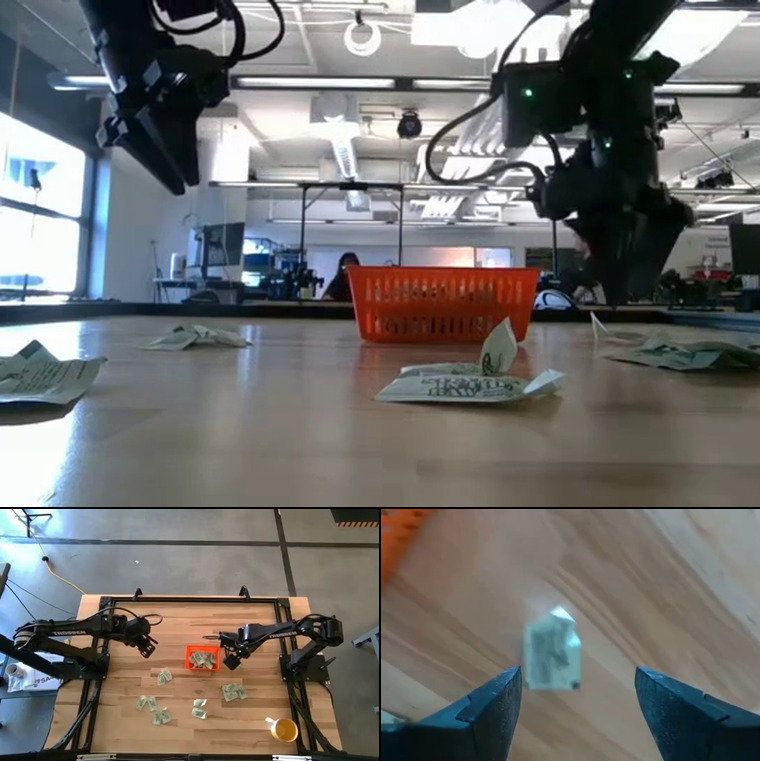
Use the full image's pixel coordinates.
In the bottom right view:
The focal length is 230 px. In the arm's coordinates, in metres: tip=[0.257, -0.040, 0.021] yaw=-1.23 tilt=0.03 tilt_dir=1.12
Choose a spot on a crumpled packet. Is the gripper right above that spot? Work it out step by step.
Crumpled packet: at (553, 652)
Spot straight below the gripper: (578, 647)
Error right in the image ≈ -0.016 m
Error up in the image ≈ -0.003 m
Image right, in the arm's axes = (cos(yaw), sin(yaw)) = (cos(-1.23), sin(-1.23)) = (0.334, -0.942)
Image up, in the arm's axes = (-sin(yaw), cos(yaw)) = (0.942, 0.334)
Move = error right × image right + error up × image up = -0.016 × (0.334, -0.942) + (-0.003) × (0.942, 0.334) = (-0.008, 0.014) m
Target = tip + move = (0.257, -0.040) + (-0.008, 0.014) = (0.249, -0.026) m
Distance to move = √((-0.008)² + 0.014²) = 0.016 m
Lined up (within 0.02 m)? 0.016 < 0.02, so yes
